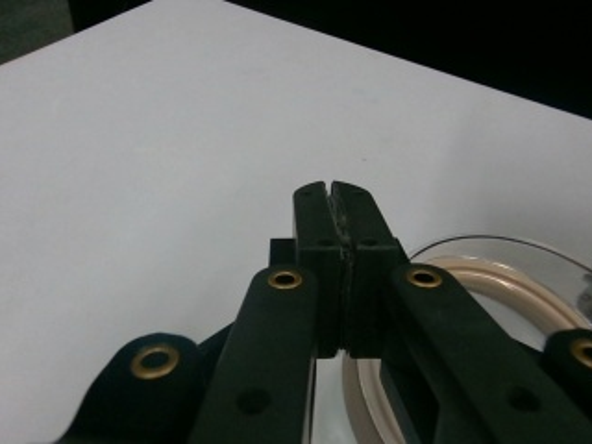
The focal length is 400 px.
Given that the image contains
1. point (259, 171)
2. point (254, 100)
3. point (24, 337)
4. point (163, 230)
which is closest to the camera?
point (24, 337)

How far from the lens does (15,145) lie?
0.268 metres

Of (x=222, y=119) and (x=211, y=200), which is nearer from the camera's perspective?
(x=211, y=200)

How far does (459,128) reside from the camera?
0.361 metres

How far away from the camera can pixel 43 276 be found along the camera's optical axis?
0.679 ft

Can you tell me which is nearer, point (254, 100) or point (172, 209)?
point (172, 209)

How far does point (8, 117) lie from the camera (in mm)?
286

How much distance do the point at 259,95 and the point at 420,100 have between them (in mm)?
155

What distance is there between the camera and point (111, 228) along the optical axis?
234 mm

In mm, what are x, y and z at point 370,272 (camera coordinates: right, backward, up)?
(16, -84, -11)

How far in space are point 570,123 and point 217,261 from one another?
0.384m

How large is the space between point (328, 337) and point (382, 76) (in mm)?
368

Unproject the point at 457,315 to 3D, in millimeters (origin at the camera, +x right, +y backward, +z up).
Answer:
(27, -66, -15)

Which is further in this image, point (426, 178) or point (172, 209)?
point (426, 178)

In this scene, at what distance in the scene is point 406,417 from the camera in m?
0.072

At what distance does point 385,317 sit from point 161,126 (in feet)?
0.879

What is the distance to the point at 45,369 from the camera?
0.583 ft

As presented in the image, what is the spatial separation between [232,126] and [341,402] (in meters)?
0.217

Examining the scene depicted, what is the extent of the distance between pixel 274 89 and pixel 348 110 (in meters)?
0.069

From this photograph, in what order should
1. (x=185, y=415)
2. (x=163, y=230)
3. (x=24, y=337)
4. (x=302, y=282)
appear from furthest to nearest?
(x=163, y=230)
(x=24, y=337)
(x=302, y=282)
(x=185, y=415)

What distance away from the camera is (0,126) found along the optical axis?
0.912 feet

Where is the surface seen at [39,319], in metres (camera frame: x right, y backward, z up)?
(-0.124, -0.192, -0.047)

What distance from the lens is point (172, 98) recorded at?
0.328 metres
